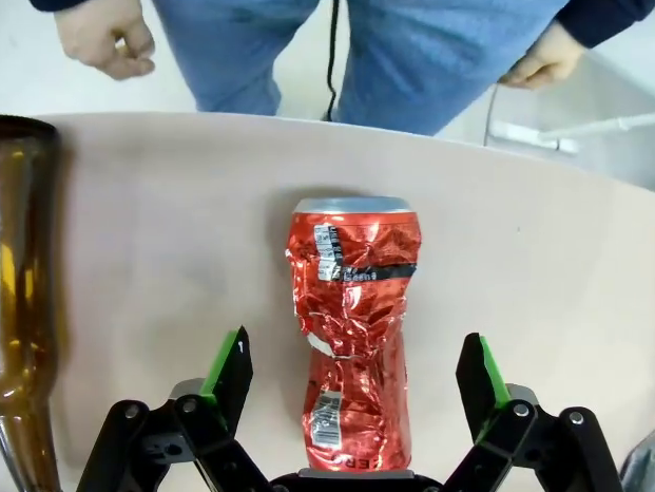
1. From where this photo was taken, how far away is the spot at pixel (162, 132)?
The spot at pixel (162, 132) is at a depth of 172mm.
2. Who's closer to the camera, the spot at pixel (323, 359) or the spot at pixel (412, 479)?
When the spot at pixel (323, 359) and the spot at pixel (412, 479) are compared by distance to the camera, the closer is the spot at pixel (412, 479).
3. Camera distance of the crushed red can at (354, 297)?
The crushed red can at (354, 297) lies at roughly 144mm from the camera.
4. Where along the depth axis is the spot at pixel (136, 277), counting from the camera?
The distance between the lens and the spot at pixel (136, 277) is 164mm.
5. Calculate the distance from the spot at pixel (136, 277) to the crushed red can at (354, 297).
The estimated distance from the crushed red can at (354, 297) to the spot at pixel (136, 277) is 102mm.
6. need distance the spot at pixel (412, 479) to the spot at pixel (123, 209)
The actual distance between the spot at pixel (412, 479) and the spot at pixel (123, 209) is close to 162mm.
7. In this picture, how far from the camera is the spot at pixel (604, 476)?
The depth of the spot at pixel (604, 476) is 62mm.
